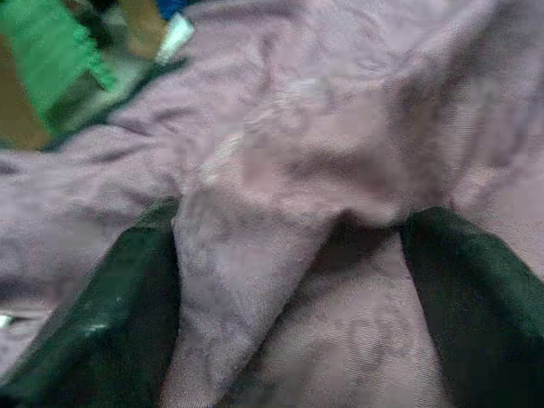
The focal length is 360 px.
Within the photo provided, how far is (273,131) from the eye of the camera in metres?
0.076

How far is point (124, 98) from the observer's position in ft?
0.551

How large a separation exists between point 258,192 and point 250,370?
1.46 inches

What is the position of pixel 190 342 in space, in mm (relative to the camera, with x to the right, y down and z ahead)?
(-17, 29, 75)

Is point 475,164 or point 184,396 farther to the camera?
point 475,164

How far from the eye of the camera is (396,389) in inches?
2.95

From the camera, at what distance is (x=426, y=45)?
0.279 ft

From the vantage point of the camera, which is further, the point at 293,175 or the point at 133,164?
the point at 133,164

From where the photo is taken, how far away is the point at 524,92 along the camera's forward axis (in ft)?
0.339

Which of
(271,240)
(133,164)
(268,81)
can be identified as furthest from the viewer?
(268,81)

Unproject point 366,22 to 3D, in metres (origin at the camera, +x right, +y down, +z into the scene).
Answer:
(0.043, -0.082, 0.162)

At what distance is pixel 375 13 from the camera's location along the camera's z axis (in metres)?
0.163

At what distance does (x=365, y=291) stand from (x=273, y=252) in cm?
3.2

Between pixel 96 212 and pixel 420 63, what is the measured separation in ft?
0.296

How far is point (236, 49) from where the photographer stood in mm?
169

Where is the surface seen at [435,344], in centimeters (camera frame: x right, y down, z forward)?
(3.7, 3.1, 8.0)

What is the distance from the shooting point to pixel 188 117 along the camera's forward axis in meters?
0.144

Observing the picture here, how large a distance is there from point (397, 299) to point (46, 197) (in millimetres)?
98

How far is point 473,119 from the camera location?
0.327 ft

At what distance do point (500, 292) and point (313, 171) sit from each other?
4.0 centimetres

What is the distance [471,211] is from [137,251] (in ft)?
0.281

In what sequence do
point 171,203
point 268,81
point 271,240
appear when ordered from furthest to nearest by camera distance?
point 268,81 → point 171,203 → point 271,240

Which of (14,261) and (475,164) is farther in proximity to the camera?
(475,164)
